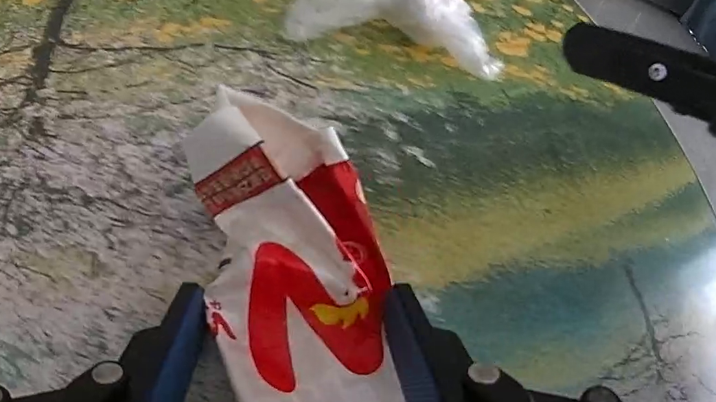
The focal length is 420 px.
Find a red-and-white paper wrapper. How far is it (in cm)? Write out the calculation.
Pixel: (304, 282)
Endpoints: (211, 327), (388, 276)
Span in the image = √((388 - 211)² + (327 - 276)²) = 184 px
Real span ≈ 5.0 cm
Distance from the camera = focal length × real span / span in the image = 420 × 5.0 / 184 = 11.4 cm
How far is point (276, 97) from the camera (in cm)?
17.8
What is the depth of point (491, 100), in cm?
19.4
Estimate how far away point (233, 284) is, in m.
0.112
